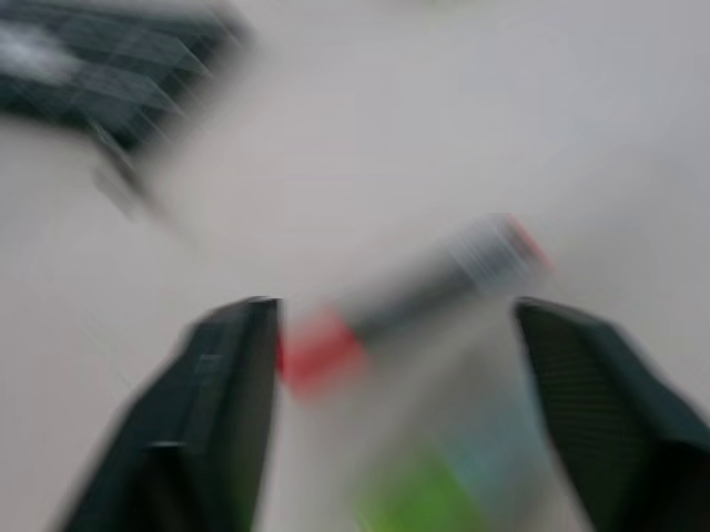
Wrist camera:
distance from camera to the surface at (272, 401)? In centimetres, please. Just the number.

8.5

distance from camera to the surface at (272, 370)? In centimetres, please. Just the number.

8.6

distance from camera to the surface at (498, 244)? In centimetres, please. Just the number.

18.2

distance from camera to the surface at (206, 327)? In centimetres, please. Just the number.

7.4

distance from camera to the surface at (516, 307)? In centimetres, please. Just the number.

10.8

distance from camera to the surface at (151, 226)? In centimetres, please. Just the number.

20.1

